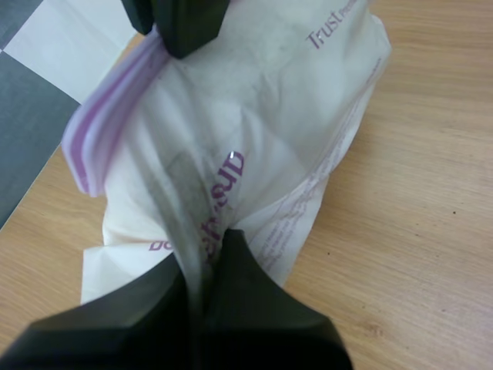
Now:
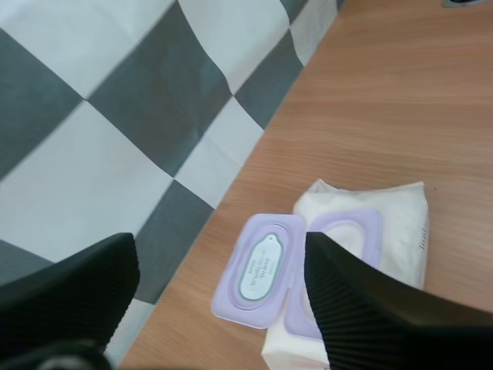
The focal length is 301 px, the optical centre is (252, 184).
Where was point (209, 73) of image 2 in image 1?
out of view
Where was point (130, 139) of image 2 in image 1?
out of view
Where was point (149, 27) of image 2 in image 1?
out of view
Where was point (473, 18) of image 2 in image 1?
out of view
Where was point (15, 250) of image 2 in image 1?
out of view
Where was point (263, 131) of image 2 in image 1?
out of view
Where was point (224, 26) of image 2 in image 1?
out of view
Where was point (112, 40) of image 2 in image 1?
out of view
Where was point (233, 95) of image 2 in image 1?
out of view
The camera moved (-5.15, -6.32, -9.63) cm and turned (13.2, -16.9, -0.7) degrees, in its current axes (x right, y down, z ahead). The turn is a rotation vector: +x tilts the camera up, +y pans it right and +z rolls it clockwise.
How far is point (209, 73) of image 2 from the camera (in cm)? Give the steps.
Same point in image 1: out of view, so can't triangulate
Estimated depth ≈ 43.1 cm
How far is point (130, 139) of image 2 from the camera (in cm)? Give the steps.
Same point in image 1: out of view, so can't triangulate
Estimated depth ≈ 36.1 cm
